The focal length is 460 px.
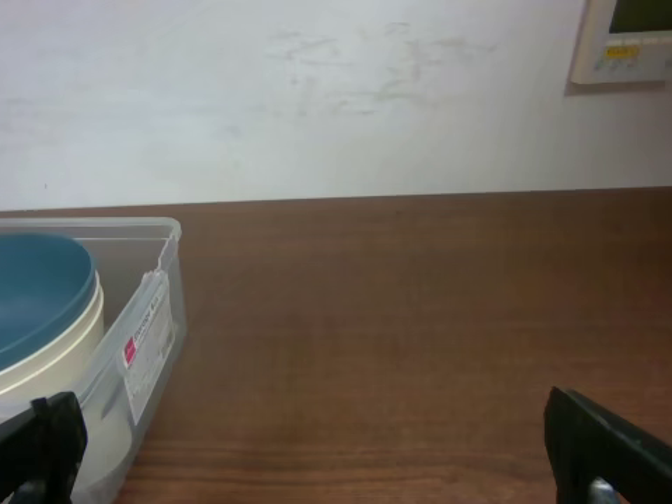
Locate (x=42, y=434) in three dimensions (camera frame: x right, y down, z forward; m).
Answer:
(-0.054, 0.034, 0.079)

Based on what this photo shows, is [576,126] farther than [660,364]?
Yes

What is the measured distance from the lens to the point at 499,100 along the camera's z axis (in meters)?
0.58

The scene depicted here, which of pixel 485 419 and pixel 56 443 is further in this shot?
pixel 485 419

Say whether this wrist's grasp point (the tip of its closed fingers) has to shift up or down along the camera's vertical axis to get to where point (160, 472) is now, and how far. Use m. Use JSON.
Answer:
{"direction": "down", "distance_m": 0.098}

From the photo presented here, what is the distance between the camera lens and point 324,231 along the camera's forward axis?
21.25 inches

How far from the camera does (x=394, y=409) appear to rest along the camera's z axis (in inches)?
12.26

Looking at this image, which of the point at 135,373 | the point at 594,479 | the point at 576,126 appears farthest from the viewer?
the point at 576,126

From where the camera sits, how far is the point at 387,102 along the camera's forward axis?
0.57 m

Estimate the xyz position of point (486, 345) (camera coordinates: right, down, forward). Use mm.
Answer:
(118, 74, 369)

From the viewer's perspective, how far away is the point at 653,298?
42.7 cm

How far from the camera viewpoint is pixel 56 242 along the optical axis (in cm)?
32.1

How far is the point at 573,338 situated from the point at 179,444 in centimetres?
31.0

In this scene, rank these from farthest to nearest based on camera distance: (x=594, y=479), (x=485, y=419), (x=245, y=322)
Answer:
(x=245, y=322) > (x=485, y=419) > (x=594, y=479)

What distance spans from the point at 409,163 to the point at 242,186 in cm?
22.7

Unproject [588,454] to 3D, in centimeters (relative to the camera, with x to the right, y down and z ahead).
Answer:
(4.2, 3.3, 7.8)

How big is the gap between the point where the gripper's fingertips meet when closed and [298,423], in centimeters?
22.1

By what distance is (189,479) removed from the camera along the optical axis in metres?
0.26

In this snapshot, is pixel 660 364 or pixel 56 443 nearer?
pixel 56 443

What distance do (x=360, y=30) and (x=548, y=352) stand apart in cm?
39.8

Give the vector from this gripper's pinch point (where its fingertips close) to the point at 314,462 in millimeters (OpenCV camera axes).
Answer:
(-6, 93, 180)

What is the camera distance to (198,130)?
22.53 inches

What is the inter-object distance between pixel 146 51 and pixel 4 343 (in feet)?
1.21

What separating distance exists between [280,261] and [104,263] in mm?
184

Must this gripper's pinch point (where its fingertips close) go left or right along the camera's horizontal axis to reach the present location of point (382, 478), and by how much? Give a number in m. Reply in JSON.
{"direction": "right", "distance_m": 0.034}

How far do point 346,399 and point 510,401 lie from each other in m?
0.11

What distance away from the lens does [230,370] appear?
34.1cm
